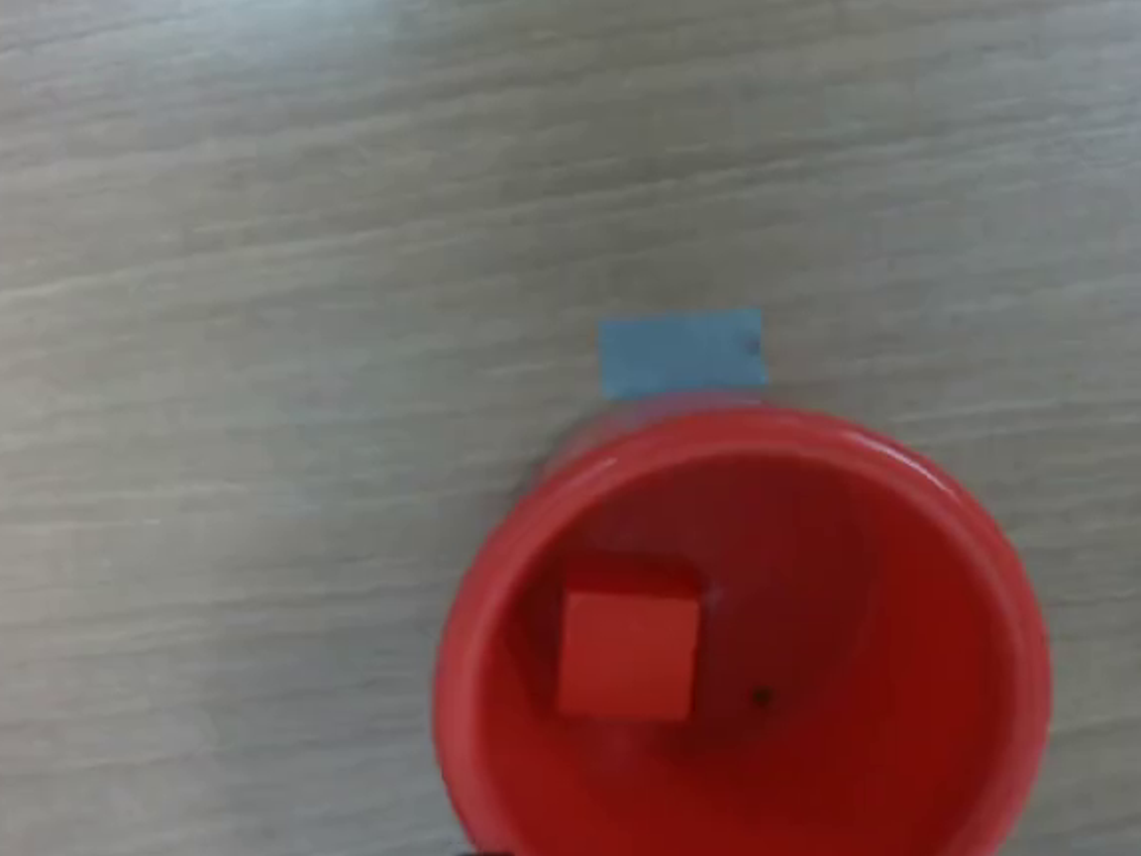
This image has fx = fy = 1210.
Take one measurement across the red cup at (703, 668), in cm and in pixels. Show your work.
Real span ≈ 9.4 cm
Edges: (438, 668), (1048, 668)
Span in the image = 1048 − 438 = 610 px
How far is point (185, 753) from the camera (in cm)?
26.5
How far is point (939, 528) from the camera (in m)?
0.185
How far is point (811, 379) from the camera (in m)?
0.251
